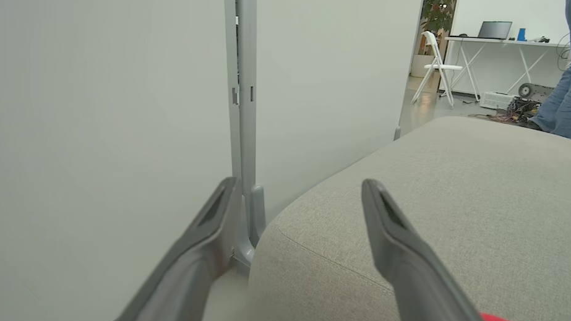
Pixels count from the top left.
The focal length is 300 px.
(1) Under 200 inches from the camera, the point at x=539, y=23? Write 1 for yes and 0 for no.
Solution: 1
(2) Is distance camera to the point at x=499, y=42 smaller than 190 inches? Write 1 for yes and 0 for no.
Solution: 1
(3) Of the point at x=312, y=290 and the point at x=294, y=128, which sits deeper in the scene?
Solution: point at x=294, y=128
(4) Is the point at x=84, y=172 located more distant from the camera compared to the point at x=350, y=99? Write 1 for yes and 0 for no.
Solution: 0
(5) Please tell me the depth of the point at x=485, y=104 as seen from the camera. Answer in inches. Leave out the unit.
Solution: 122.5
